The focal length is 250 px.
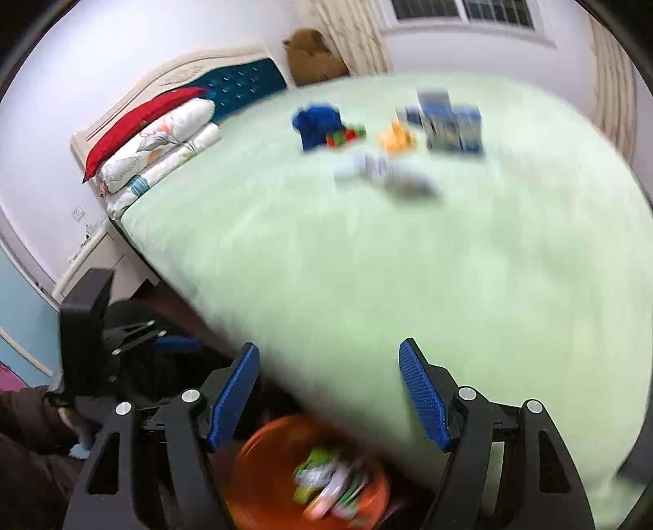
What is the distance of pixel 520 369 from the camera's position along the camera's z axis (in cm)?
9.9

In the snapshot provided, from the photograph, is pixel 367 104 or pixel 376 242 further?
pixel 367 104

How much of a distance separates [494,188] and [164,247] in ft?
1.518

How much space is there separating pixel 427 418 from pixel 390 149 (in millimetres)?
323

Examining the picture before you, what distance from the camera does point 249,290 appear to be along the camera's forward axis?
201mm

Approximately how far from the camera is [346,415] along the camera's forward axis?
5.22 inches

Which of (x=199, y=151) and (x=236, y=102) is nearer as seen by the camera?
(x=199, y=151)

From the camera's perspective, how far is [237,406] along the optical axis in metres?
0.082

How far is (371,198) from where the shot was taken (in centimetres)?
23.1

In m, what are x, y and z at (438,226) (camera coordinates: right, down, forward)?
(0.086, -0.045, 0.181)

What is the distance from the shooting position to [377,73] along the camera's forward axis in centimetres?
164.9

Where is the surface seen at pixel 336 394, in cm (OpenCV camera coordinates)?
(0.4, 6.4, 13.7)

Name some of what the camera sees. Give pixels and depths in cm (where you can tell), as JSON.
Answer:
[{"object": "green bedsheet", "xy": [367, 265], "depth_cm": 17.7}, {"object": "orange-yellow scrap", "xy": [396, 136], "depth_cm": 29.8}, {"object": "bin", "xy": [261, 468], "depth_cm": 33.7}, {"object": "brown plush toy", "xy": [314, 53]}, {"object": "crumpled pale wrapper", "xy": [383, 175], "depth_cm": 23.6}]

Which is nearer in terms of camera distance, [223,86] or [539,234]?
[539,234]

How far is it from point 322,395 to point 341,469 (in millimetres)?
367

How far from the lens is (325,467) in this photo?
1.253 ft

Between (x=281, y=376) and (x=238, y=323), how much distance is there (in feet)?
0.194

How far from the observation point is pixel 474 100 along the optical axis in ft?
1.473
